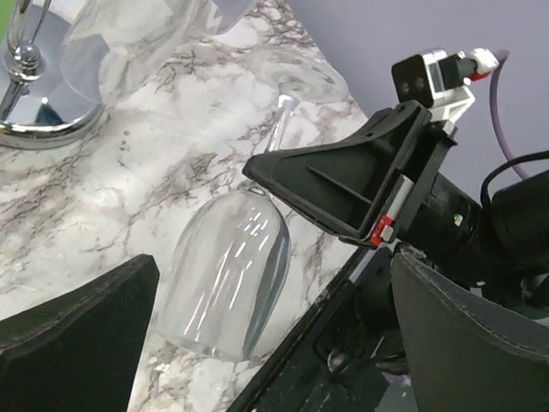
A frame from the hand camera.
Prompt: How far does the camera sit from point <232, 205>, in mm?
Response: 258

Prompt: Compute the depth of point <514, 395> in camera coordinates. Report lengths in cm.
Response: 6.7

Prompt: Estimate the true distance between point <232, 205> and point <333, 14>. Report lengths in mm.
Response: 537

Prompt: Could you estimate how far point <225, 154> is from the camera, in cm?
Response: 51.2

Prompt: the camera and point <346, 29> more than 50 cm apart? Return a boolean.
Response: True

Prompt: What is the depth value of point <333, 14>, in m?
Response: 0.686

